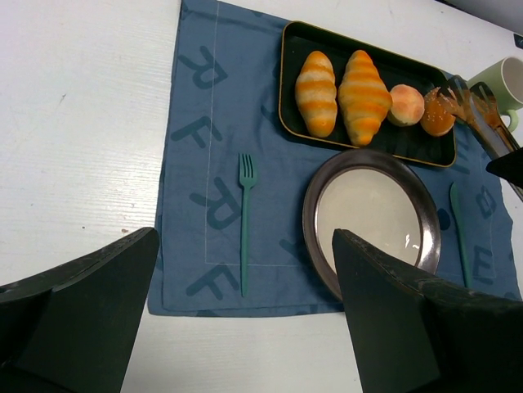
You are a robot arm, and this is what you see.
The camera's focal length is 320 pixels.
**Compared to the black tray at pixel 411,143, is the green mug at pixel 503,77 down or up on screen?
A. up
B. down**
A. up

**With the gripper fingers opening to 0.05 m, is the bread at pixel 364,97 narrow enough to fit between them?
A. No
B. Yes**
A. No

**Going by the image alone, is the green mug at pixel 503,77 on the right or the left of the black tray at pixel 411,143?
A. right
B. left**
A. right

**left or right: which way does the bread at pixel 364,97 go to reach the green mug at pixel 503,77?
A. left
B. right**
B. right

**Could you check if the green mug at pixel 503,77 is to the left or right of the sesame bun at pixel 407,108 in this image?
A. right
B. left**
A. right

